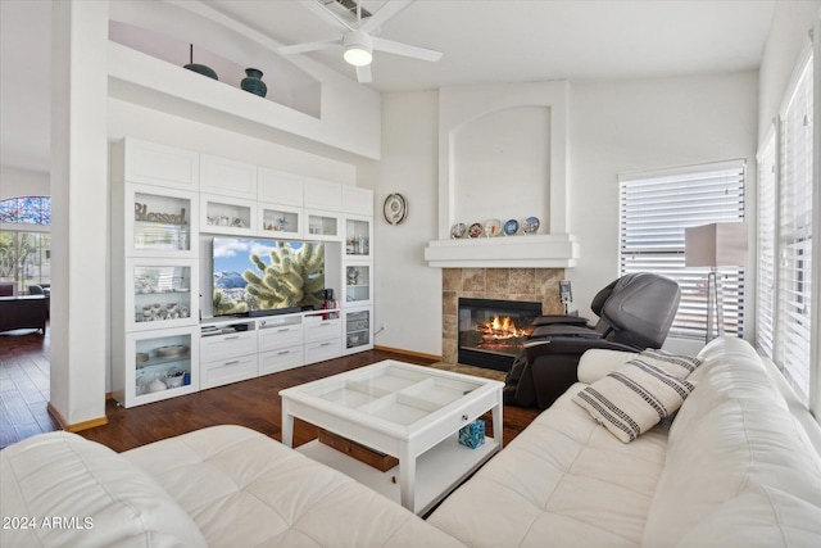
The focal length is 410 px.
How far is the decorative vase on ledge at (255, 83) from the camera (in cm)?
400.4
